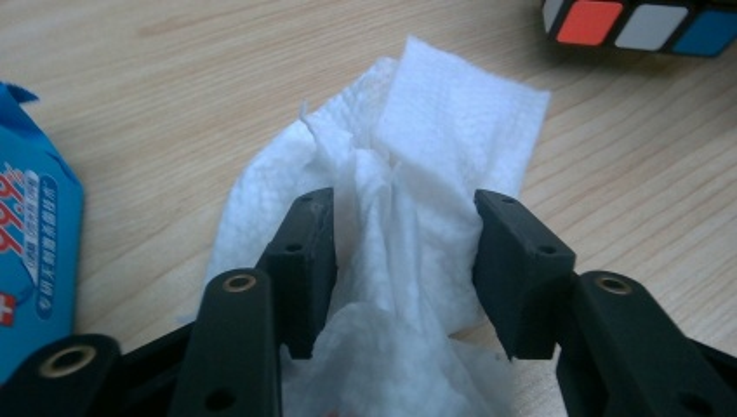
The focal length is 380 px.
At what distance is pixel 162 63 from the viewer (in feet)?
0.482

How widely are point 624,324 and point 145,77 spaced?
166 millimetres

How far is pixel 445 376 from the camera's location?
0.250ft

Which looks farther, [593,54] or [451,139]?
[593,54]

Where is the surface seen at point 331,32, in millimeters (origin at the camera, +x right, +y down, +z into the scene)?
(-15, -73, 155)

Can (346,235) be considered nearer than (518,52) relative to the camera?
Yes

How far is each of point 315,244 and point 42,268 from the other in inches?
2.77

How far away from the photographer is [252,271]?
67 mm

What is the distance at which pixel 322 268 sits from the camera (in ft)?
0.255

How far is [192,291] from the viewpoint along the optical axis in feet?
0.350

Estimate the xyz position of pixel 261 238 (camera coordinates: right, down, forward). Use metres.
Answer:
(-0.028, 0.008, 0.100)

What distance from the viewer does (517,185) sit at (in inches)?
4.33

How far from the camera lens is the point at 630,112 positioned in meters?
0.135

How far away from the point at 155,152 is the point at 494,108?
0.114 metres

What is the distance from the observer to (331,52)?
0.149 meters

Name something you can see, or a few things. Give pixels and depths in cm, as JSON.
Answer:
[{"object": "crumpled tissue", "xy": [409, 164], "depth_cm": 9.5}, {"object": "pack", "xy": [35, 226], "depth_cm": 9.2}, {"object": "cube", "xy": [640, 25], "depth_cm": 11.5}]

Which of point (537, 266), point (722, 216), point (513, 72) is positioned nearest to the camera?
point (537, 266)

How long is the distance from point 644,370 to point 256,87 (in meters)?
0.138
